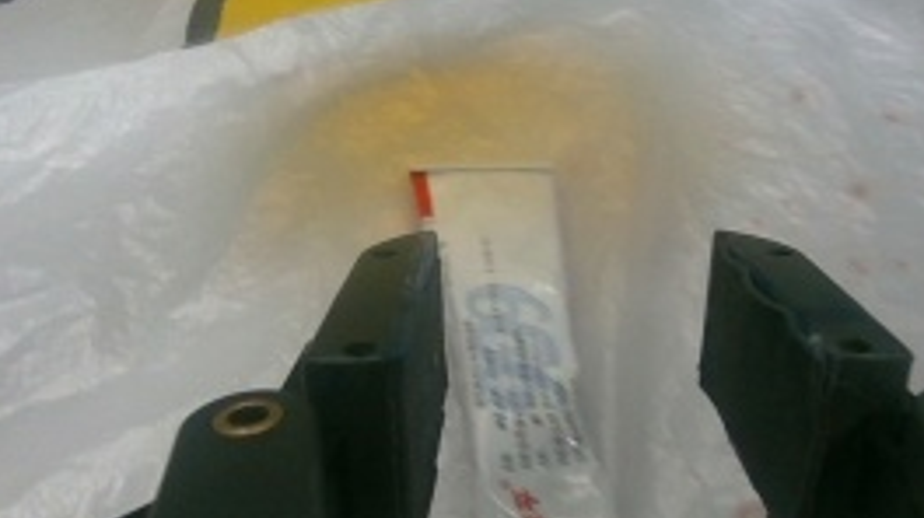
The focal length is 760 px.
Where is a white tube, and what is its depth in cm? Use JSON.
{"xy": [544, 505], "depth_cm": 11.7}
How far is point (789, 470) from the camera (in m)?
0.087
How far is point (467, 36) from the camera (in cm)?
21.0
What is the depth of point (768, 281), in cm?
9.4
